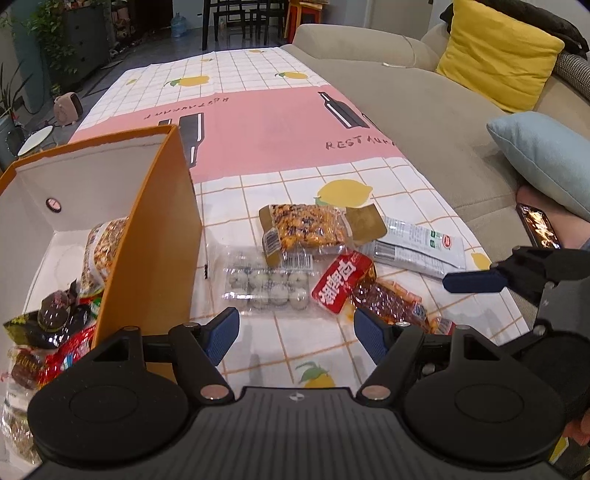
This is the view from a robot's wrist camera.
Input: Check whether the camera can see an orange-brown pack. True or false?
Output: True.
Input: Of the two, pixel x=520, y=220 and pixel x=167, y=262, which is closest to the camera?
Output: Comparing how far pixel x=520, y=220 and pixel x=167, y=262 are from the camera, the nearer is pixel x=167, y=262.
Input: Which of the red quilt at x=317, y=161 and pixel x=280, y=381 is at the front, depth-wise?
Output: I don't see the red quilt anywhere in the frame.
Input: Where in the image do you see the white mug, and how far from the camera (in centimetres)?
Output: This image doesn't seem to have a white mug in it.
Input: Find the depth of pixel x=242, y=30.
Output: Along the camera's viewing axis, pixel x=242, y=30 is 276.6 centimeters out.
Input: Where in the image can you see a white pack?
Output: x=417, y=246
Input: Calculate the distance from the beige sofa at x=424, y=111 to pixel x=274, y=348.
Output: Taking depth into account, the beige sofa at x=424, y=111 and pixel x=274, y=348 are 56.2 centimeters apart.
